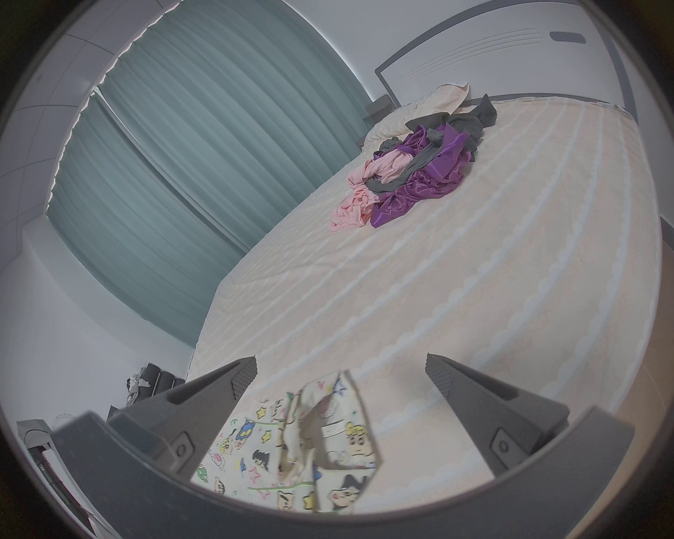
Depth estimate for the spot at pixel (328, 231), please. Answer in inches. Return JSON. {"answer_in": 23.0}
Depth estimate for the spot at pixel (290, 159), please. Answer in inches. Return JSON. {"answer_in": 52.0}
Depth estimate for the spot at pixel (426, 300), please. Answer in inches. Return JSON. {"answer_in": 9.2}
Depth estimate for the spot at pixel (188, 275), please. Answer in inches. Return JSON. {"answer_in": 59.6}
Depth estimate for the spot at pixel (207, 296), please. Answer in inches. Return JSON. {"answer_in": 66.9}
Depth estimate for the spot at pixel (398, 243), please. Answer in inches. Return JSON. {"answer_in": 13.3}
